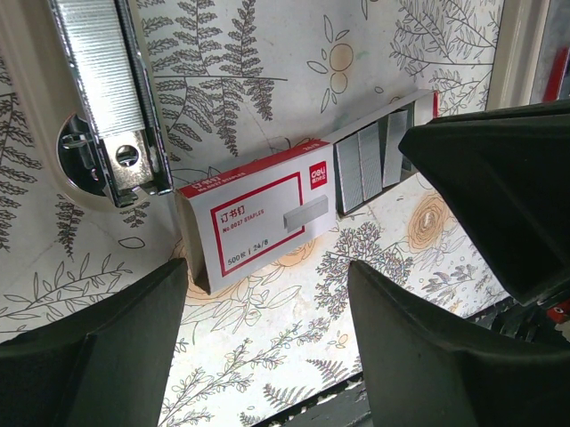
From the lens, the box @ x=256, y=209 is about 14 centimeters away.
